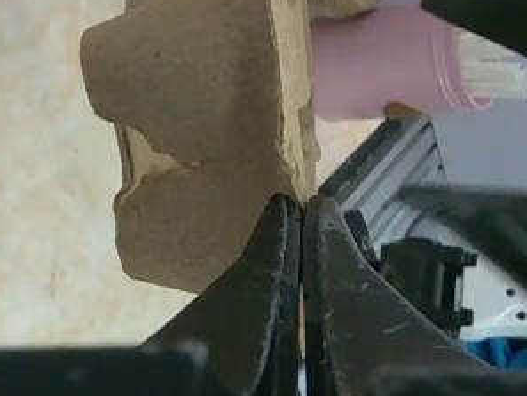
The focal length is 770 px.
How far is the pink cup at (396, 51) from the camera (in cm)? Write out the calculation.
Real size ≈ 8.9 cm
Endpoints: (392, 5), (401, 104)
Apparent size = √((401 − 392)² + (104 − 5)²) = 99 px
Depth = focal length × real size ÷ apparent size = 770 × 8.9 ÷ 99 = 69.2 cm
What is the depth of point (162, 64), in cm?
17.2
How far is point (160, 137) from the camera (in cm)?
17.7
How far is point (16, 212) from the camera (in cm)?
46.0
